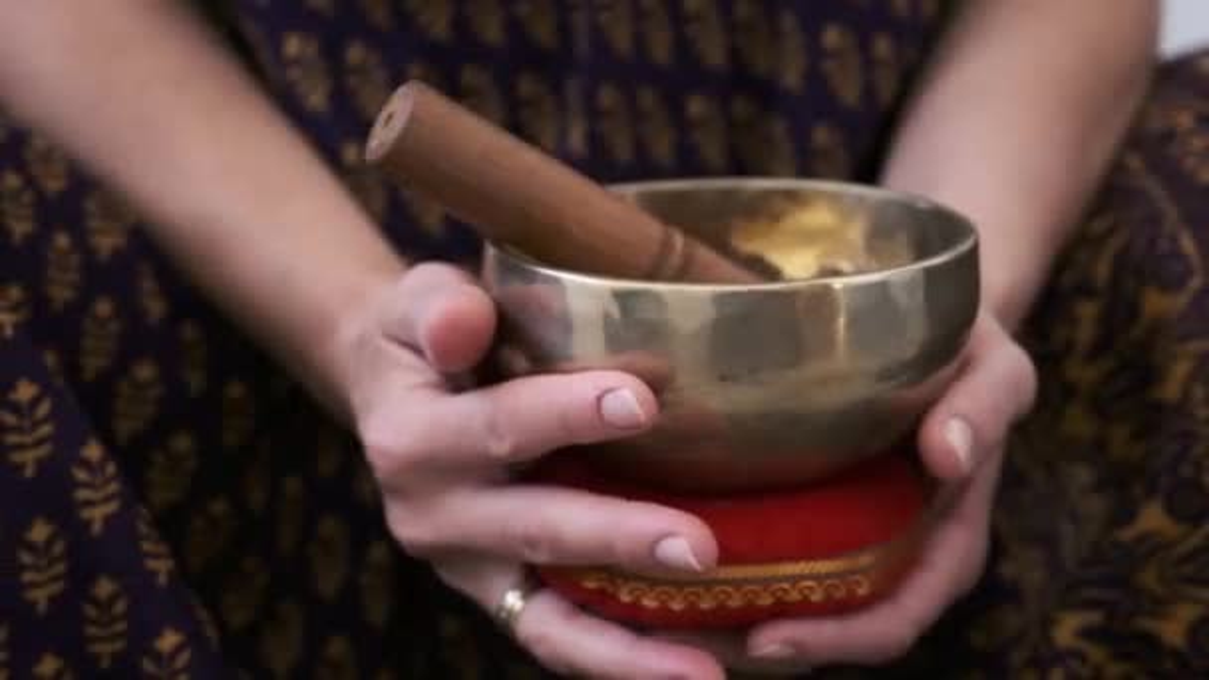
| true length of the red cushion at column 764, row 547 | 9.9 centimetres |
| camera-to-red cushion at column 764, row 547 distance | 55.8 centimetres |
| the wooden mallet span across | 2.4 centimetres |
